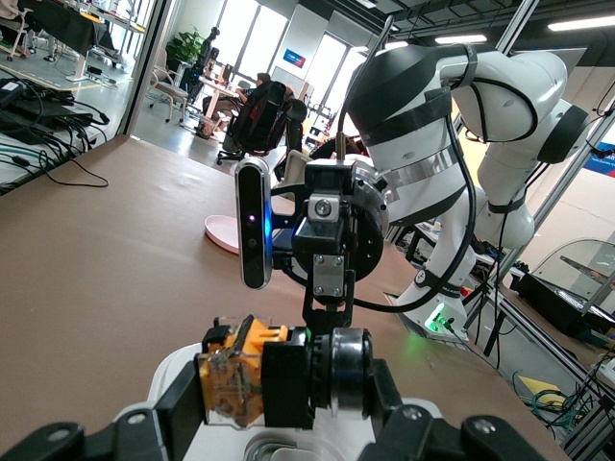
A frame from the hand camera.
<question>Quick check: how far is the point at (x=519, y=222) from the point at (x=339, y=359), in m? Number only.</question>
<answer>0.794</answer>
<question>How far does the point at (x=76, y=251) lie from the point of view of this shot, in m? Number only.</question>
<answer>0.657</answer>
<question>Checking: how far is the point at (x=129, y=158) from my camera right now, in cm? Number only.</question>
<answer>119.6</answer>
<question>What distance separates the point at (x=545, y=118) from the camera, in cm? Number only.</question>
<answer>50.7</answer>
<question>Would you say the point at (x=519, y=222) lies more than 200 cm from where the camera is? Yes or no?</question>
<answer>No</answer>
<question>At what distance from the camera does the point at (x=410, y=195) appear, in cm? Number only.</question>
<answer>39.5</answer>
